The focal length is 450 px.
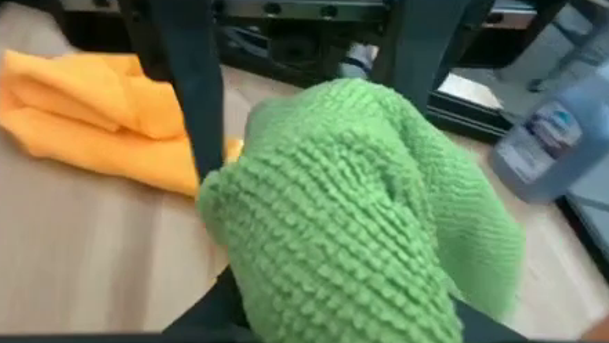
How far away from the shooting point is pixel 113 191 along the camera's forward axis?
342 mm

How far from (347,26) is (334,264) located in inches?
4.64

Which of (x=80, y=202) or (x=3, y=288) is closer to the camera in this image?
(x=3, y=288)

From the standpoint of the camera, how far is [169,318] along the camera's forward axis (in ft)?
0.974

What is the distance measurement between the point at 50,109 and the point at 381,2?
0.966 ft

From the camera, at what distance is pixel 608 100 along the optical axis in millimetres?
554

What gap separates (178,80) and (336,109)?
2.09 inches

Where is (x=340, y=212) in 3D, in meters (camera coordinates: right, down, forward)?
(0.005, 0.006, 0.068)

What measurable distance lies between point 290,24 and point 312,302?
12.3cm

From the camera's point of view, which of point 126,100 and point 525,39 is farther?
point 126,100

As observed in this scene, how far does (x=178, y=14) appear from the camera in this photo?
0.395 feet

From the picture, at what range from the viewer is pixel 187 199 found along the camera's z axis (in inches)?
14.46

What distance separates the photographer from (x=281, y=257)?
6.6 centimetres

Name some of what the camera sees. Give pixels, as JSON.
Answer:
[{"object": "green towel", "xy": [362, 314]}]

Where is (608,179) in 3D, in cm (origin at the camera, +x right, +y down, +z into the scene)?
(181.6, 4.5, 278.2)

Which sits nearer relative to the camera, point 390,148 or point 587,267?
point 390,148

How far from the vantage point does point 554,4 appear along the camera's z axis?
151mm

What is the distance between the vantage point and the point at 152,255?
0.322 metres
